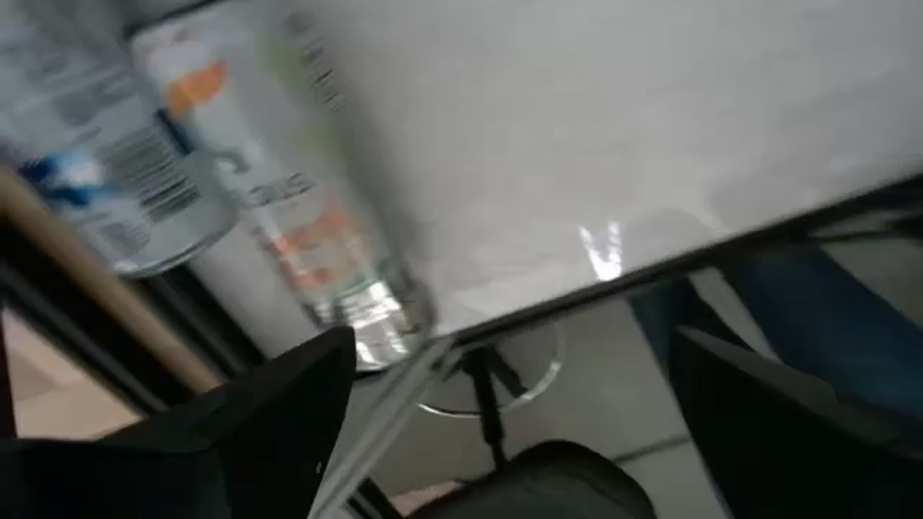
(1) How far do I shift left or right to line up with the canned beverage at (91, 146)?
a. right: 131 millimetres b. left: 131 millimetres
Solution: b. left: 131 millimetres
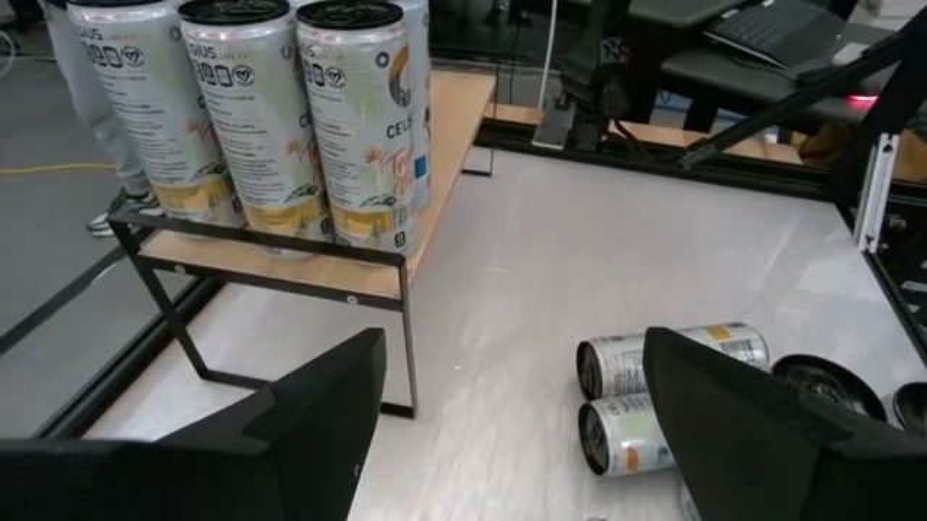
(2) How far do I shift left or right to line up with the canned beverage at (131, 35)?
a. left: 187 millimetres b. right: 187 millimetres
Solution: a. left: 187 millimetres
